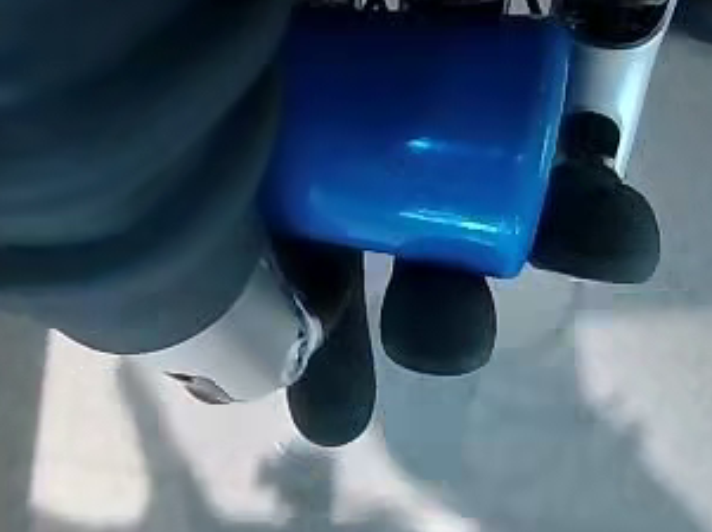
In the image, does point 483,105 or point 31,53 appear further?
point 483,105

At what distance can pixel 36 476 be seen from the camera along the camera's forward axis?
1.400ft

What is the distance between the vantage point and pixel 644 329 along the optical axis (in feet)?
1.340

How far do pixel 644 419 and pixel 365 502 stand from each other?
160mm

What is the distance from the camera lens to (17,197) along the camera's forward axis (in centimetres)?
6.2

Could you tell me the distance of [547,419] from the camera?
406mm

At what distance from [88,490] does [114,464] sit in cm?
2.2

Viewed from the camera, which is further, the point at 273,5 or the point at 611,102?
the point at 611,102

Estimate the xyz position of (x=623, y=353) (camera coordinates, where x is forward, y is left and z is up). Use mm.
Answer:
(408, -147, -48)

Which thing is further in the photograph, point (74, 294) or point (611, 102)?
point (611, 102)

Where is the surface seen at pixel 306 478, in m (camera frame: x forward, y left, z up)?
(0.412, 0.028, -0.121)

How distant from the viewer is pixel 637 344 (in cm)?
40.8

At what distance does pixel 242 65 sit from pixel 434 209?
0.099ft

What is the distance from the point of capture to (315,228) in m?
0.095

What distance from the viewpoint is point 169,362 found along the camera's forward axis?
0.286ft

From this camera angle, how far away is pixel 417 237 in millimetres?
92

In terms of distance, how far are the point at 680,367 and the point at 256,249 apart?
375mm

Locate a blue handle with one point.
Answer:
(422, 143)
